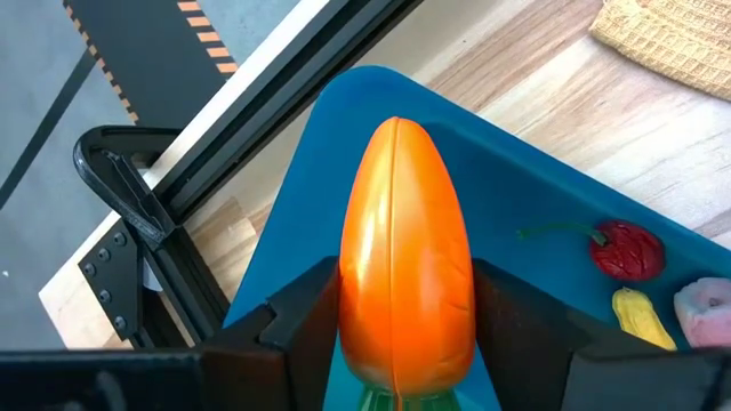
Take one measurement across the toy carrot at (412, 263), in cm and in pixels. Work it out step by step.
Actual span ≈ 3.4 cm
Edges: (339, 263), (471, 263)
Apparent span = 471 − 339 = 132 px
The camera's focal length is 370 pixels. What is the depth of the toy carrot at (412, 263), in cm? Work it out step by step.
Depth = focal length × actual span / apparent span = 370 × 3.4 / 132 = 9.5 cm
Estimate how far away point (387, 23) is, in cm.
16.6
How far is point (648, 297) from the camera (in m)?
0.144
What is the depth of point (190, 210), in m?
0.222
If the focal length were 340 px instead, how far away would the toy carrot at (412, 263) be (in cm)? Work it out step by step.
Depth = focal length × actual span / apparent span = 340 × 3.4 / 132 = 8.8 cm
